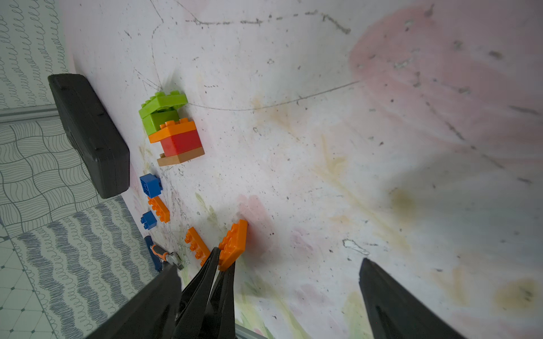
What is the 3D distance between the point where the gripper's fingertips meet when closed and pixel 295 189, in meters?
0.073

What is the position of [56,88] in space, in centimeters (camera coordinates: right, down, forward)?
(-45.4, -15.3, 40.5)

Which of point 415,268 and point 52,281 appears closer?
point 415,268

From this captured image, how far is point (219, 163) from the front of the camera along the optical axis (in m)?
0.215

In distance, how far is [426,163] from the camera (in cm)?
9.7

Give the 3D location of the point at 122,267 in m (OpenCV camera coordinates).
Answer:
(-0.492, 0.319, 0.639)

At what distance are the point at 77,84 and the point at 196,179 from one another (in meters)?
0.414

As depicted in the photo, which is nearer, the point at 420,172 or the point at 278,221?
the point at 420,172

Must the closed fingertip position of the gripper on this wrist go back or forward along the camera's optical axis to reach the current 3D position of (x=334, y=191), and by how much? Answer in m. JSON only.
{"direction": "forward", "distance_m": 0.040}

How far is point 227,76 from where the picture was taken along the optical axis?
16.5 cm

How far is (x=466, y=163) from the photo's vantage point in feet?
0.287

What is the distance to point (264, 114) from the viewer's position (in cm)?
15.3

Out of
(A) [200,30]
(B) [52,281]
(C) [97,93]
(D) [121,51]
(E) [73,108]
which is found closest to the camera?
(A) [200,30]

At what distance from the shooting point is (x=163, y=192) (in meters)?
0.374

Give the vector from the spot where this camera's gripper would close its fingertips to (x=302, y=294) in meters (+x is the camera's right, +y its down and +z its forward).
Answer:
(0.034, 0.074, 0.101)

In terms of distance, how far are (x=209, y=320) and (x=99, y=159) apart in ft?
1.227

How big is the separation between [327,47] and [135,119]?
0.362 m

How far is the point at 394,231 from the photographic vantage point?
11.7cm

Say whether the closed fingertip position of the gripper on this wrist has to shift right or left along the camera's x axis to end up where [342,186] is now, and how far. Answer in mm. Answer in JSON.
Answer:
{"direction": "right", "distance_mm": 49}

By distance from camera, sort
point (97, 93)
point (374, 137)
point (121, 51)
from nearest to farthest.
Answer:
1. point (374, 137)
2. point (121, 51)
3. point (97, 93)

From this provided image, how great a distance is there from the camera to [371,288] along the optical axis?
3.56 inches

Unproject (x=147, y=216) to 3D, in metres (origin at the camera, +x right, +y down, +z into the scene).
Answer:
(-0.298, 0.116, 0.466)

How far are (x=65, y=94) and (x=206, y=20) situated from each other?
1.491 feet

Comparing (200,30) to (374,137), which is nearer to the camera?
(374,137)

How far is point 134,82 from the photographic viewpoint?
292 millimetres

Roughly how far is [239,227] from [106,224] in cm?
69.1

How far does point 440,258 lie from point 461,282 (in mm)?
15
